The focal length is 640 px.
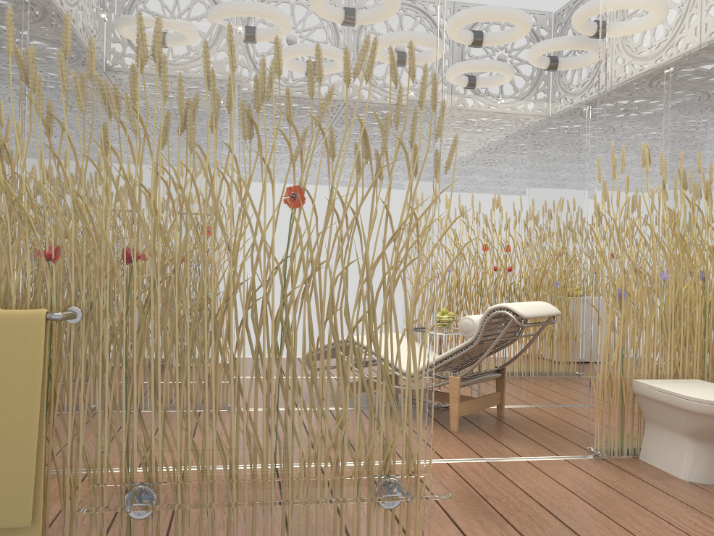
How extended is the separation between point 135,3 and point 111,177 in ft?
1.65

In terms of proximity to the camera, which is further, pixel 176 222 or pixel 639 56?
pixel 639 56

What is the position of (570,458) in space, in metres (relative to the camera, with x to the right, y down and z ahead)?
(1.16, 1.03, 3.50)

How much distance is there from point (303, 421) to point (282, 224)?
59 cm

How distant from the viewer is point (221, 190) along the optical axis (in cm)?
188

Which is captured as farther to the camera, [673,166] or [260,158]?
[673,166]

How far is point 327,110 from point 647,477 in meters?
2.49

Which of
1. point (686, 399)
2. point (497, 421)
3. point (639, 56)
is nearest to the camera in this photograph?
point (686, 399)

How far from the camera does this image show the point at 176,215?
6.10 feet

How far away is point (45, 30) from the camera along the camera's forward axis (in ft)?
5.87

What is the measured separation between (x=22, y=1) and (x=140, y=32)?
319 millimetres

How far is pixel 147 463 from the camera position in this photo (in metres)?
1.85

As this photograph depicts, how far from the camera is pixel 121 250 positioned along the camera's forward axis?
1.83 metres

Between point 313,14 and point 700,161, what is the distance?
2.63 metres

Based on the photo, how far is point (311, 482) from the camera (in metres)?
1.82

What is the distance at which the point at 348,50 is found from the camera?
6.38 feet

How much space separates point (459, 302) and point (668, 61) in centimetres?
292

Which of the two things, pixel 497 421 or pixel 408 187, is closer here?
pixel 408 187

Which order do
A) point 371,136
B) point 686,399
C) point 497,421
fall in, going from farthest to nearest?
point 497,421
point 686,399
point 371,136

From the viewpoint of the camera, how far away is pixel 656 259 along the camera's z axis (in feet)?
11.6

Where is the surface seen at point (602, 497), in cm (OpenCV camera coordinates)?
(110, 103, 288)

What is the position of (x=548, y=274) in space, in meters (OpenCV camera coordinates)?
(1.82, 0.07, 6.10)

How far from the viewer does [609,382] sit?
3.48 m
